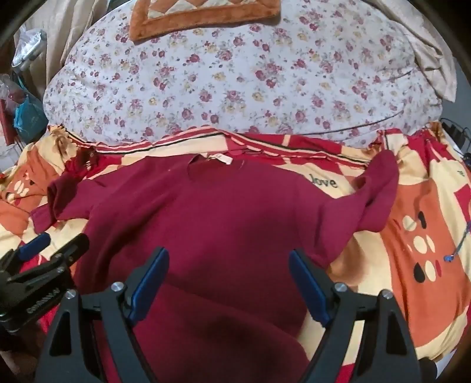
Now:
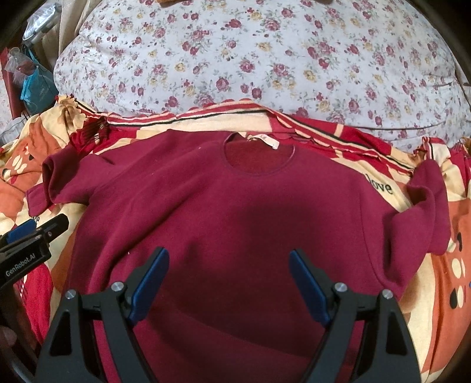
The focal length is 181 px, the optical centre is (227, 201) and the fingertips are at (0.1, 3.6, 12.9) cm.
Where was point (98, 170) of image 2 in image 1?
[93, 192]
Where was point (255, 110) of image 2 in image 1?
[214, 133]
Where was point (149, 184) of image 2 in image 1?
[133, 200]
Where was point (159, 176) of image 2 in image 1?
[141, 194]
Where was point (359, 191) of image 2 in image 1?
[295, 189]
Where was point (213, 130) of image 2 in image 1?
[181, 154]
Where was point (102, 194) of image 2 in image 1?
[98, 209]
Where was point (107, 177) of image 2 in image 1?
[101, 197]
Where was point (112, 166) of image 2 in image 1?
[104, 188]
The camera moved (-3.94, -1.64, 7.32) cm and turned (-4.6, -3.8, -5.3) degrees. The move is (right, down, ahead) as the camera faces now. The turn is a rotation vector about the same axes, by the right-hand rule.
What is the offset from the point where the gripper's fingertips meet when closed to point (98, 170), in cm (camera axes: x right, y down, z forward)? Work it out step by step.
Match in image 1: (93, 192)
Lens distortion: too large to triangulate
Estimated depth ≈ 21.8 cm
Right of the camera ≈ -19.5 cm
Down from the camera ≈ -4.7 cm
From the fingertips = (right, down, depth) - fingertips = (-19.5, -4.7, 21.8) - (0.1, 3.6, 12.9) = (-19.6, -8.3, 8.9) cm
Between the fingers? no
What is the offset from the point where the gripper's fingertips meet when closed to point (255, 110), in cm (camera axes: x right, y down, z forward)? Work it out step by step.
Match in image 1: (214, 133)
Lens distortion: too large to triangulate
Estimated depth ≈ 29.7 cm
Right of the camera ≈ 5.1 cm
Down from the camera ≈ -16.5 cm
From the fingertips = (right, down, depth) - fingertips = (5.1, -16.5, 29.7) - (0.1, 3.6, 12.9) = (5.0, -20.1, 16.8) cm
Between the fingers? no
